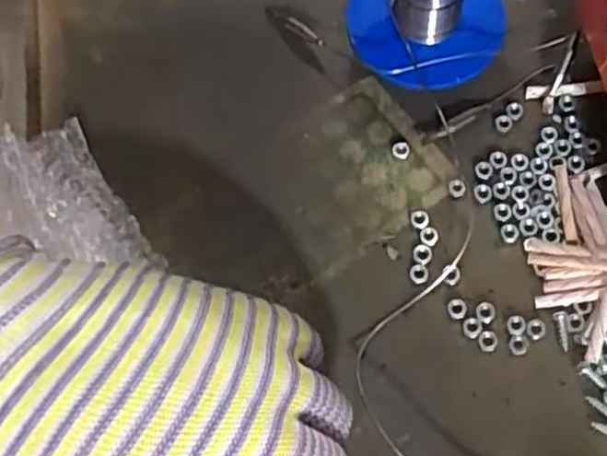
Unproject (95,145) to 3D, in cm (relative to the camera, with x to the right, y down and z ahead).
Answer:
(-7.9, -3.2, 29.0)

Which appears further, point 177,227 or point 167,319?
point 177,227

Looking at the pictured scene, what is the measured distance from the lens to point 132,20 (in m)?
0.31

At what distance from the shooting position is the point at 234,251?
0.27m

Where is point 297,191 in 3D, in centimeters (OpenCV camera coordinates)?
(-0.2, -1.4, 27.8)

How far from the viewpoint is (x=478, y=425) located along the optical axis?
0.24 m

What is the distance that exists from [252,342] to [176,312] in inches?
0.90

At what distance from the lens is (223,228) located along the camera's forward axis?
0.899 feet

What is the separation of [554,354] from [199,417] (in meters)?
0.13

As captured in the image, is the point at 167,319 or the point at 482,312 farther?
the point at 482,312

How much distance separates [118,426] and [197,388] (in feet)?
0.07

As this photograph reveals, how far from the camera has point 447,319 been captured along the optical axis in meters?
0.25

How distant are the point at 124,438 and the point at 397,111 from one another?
166 mm

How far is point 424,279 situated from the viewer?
10.03 inches

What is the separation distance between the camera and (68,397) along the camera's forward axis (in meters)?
0.18

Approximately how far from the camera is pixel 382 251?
0.865 ft

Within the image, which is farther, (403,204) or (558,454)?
(403,204)

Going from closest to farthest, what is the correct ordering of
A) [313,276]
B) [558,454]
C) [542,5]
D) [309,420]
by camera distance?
[309,420] < [558,454] < [313,276] < [542,5]

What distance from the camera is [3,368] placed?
7.57 inches

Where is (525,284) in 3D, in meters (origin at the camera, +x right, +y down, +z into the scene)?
(0.081, 0.021, 0.250)

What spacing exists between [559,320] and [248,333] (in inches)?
4.40

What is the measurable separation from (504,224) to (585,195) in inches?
1.27

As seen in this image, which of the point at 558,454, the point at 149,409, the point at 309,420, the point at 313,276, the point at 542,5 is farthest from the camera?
the point at 542,5
